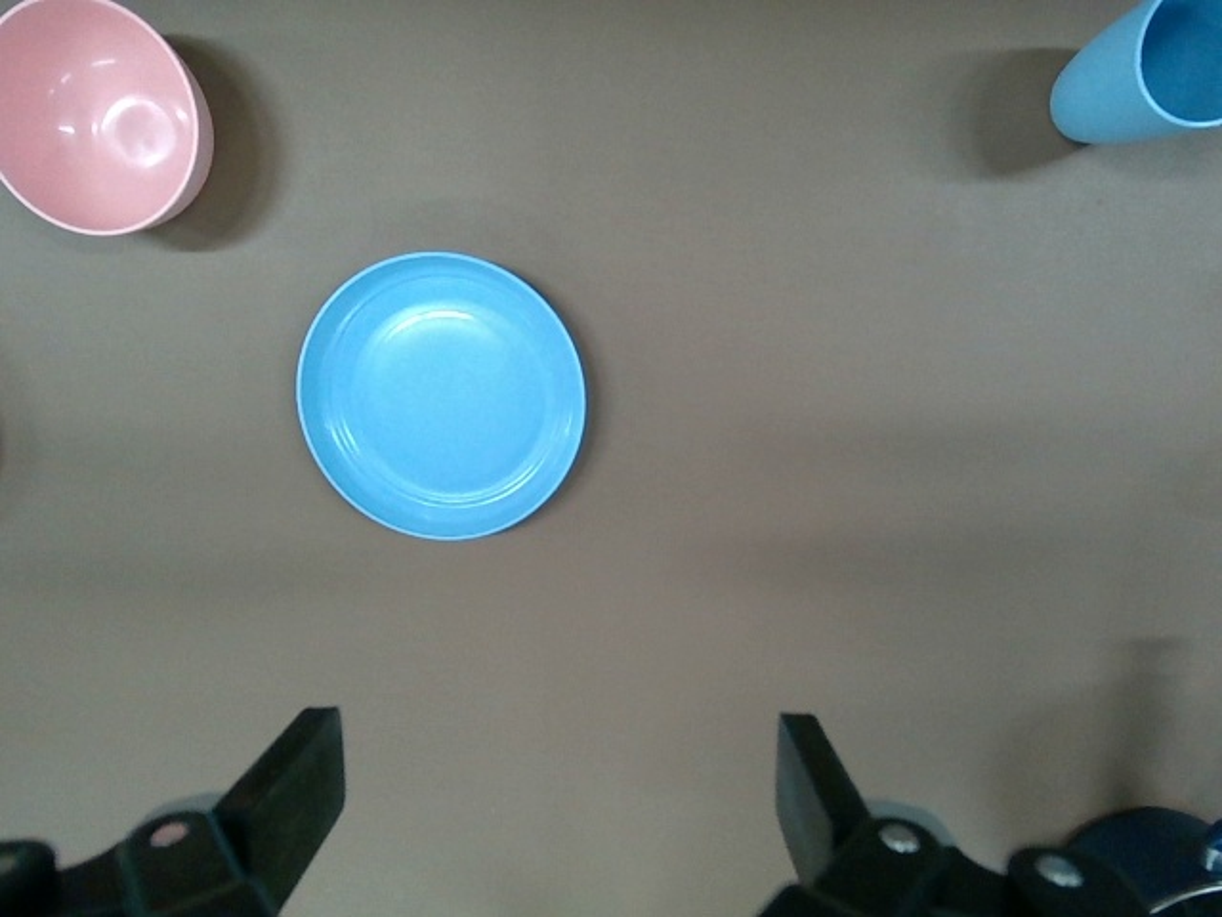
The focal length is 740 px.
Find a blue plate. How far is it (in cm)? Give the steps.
Pixel: (442, 396)
Edges: (296, 396), (587, 396)
Size in pixels = 587 - 296 = 291 px
Actual size ≈ 19.8 cm
Depth = focal length * actual size / size in pixels = 740 * 19.8 / 291 = 50.4 cm
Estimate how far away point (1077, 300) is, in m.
0.50
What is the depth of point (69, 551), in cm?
55.6
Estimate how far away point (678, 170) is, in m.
0.49
